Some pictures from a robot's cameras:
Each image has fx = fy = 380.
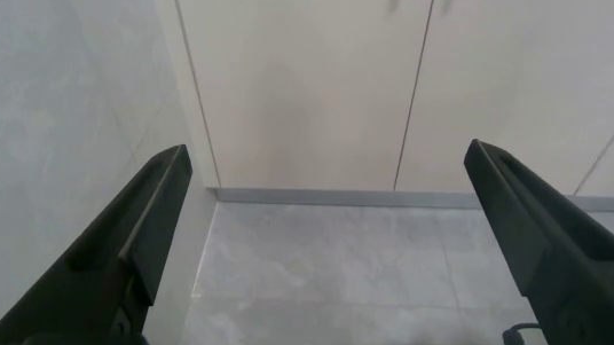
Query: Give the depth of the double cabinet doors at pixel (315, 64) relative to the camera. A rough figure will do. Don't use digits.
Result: Sixty-four centimetres.
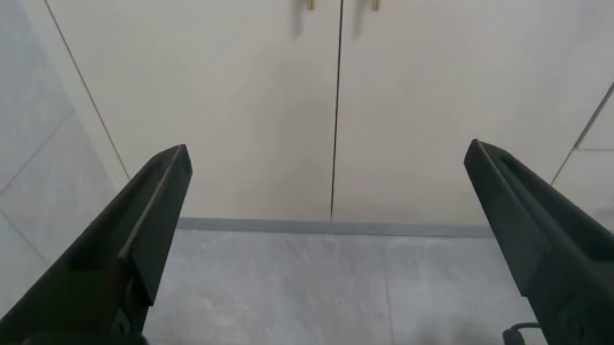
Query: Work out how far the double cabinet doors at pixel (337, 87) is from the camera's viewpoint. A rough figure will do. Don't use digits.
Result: Fifty-seven centimetres.
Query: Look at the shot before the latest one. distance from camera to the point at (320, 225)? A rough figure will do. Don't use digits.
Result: Ninety centimetres.
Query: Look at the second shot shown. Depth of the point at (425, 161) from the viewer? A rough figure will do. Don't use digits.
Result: Sixty-six centimetres.
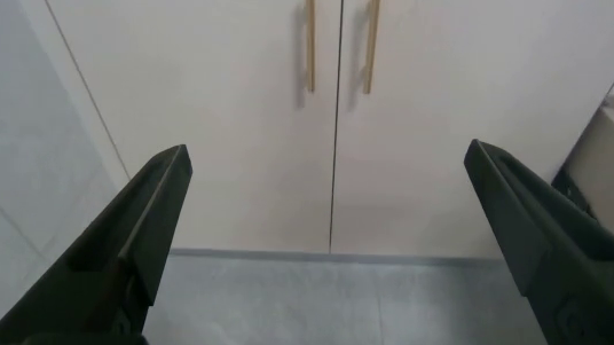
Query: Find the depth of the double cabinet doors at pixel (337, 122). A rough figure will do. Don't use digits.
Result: Sixty centimetres.
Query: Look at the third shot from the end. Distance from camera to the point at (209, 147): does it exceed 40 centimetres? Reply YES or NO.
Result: YES.
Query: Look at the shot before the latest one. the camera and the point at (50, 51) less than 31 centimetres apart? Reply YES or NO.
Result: NO.
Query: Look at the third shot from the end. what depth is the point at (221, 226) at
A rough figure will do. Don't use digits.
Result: Ninety centimetres.
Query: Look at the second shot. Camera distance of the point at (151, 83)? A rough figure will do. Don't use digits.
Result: Fifty-seven centimetres.
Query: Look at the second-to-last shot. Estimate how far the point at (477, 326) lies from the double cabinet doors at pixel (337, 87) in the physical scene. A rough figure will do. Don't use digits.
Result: Fifty-three centimetres.
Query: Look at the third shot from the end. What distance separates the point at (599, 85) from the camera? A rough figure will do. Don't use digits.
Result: Sixty-five centimetres.
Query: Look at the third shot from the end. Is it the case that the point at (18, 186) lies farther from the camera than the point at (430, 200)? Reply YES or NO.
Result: NO.
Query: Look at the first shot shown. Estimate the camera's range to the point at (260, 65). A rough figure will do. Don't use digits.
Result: Sixty-five centimetres.
